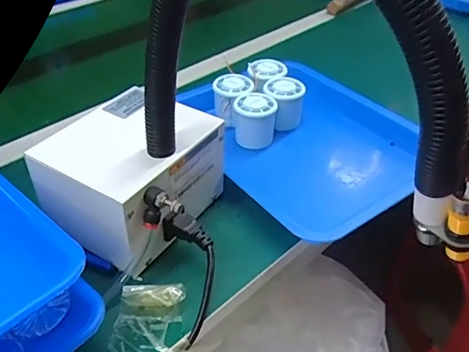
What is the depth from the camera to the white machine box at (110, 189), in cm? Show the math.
Edges: (65, 231), (220, 118)
True span across the line of sight ~ 20.2 cm
Span in the image = sqrt((220 - 65)**2 + (231 - 118)**2) = 192 px
Focal length ~ 480 px
Depth = focal length * true span / span in the image = 480 * 20.2 / 192 = 50.5 cm
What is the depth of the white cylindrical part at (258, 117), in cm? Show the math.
Edges: (255, 92), (255, 149)
True span across the line of sight ~ 7.7 cm
Span in the image = 149 - 92 = 57 px
Depth = focal length * true span / span in the image = 480 * 7.7 / 57 = 64.8 cm
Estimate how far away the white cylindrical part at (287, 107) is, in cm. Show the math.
Edges: (284, 76), (284, 131)
True span across the line of sight ~ 7.6 cm
Span in the image = 131 - 76 = 55 px
Depth = focal length * true span / span in the image = 480 * 7.6 / 55 = 66.3 cm
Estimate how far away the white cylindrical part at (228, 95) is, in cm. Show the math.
Edges: (233, 73), (233, 127)
True span across the line of sight ~ 7.5 cm
Span in the image = 127 - 73 = 54 px
Depth = focal length * true span / span in the image = 480 * 7.5 / 54 = 66.7 cm
